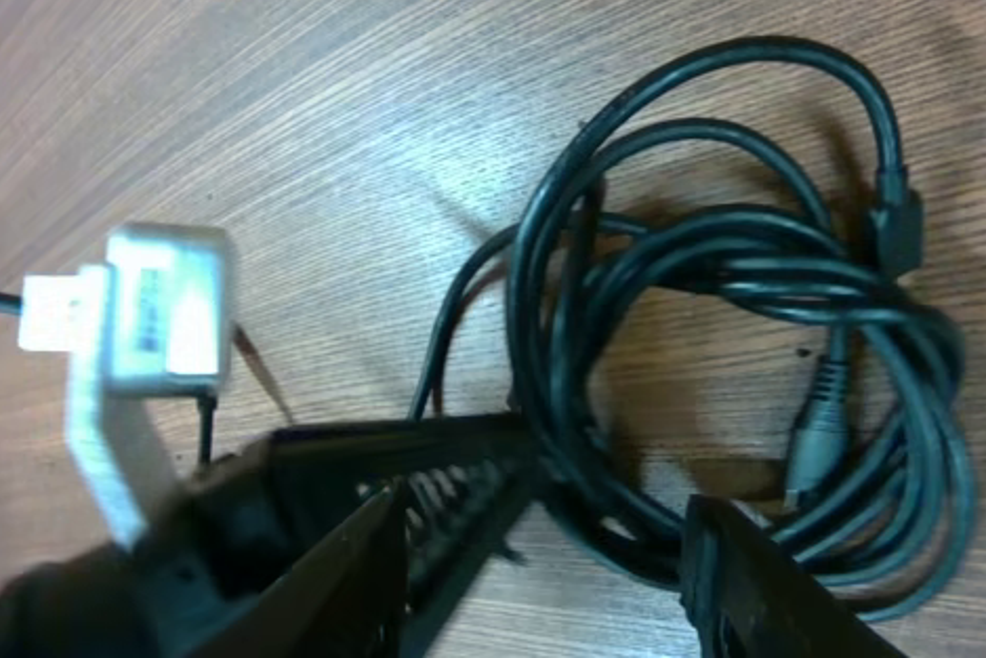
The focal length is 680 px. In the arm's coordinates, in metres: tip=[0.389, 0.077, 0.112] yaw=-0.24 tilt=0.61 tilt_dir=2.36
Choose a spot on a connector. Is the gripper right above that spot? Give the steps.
Connector: at (820, 434)
Going straight down, the gripper lands at: (772, 351)
Offset right in the picture ≈ 0.017 m
Offset up in the picture ≈ -0.019 m
Picture right, in the arm's axes = (cos(yaw), sin(yaw)) = (cos(-0.24), sin(-0.24)) = (0.971, -0.238)
Picture up, in the arm's axes = (-sin(yaw), cos(yaw)) = (0.238, 0.971)
Move = offset right × picture right + offset up × picture up = 0.017 × (0.971, -0.238) + (-0.019) × (0.238, 0.971) = (0.012, -0.022) m
New position = tip + move = (0.389, 0.077) + (0.012, -0.022) = (0.401, 0.055) m
Distance to move = √(0.012² + (-0.022)²) = 0.025 m
Lined up (within 0.02 m)? 0.025 ≥ 0.02, so no
